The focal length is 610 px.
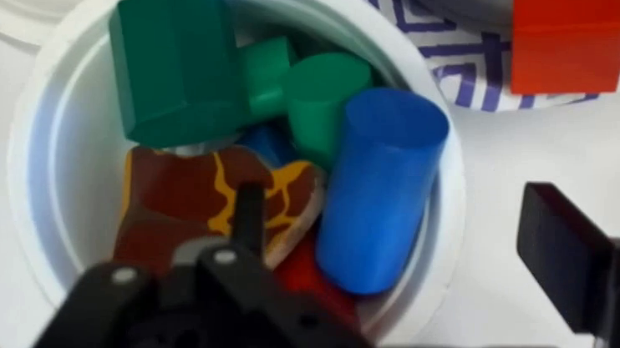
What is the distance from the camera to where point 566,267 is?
0.142 metres

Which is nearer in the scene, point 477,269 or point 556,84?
point 556,84

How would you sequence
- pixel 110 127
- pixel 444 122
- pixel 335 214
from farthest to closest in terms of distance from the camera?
1. pixel 110 127
2. pixel 335 214
3. pixel 444 122

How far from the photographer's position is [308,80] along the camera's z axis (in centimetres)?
19.8

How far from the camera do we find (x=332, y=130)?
0.650 ft

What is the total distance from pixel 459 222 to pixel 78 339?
0.403 feet

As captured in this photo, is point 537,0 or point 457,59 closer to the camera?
point 537,0

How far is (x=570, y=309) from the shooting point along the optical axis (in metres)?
0.141

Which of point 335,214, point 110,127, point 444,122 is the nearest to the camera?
point 444,122

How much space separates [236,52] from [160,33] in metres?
0.029

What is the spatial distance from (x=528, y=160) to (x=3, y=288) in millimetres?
250

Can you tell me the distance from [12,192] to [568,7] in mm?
194

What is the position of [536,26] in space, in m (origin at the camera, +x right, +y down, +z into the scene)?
(0.064, -0.042, 0.174)

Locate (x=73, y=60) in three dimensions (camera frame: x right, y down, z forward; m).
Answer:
(-0.081, -0.039, 0.203)

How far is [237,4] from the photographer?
0.207m

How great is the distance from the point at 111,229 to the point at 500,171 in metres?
0.158

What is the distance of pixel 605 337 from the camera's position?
0.096 meters

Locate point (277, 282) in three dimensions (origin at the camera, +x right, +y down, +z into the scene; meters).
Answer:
(-0.006, 0.019, 0.110)

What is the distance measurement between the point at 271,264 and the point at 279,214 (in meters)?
0.017

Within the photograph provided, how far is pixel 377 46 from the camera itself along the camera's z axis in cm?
18.4

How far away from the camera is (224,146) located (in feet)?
0.743

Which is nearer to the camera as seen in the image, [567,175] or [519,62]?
[519,62]

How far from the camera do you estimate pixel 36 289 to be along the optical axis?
29.5 centimetres
